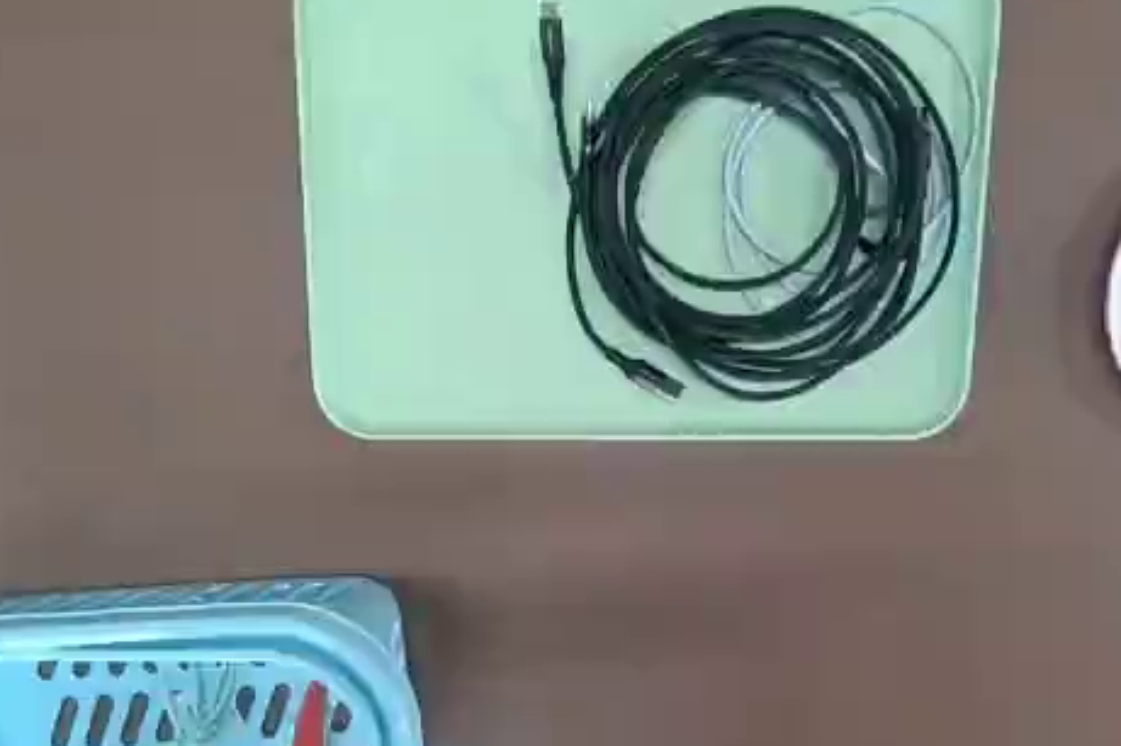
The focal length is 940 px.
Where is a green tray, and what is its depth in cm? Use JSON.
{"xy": [431, 261], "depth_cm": 52.9}
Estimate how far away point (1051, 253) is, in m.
0.540
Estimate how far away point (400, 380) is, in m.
0.542
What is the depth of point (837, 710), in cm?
59.4
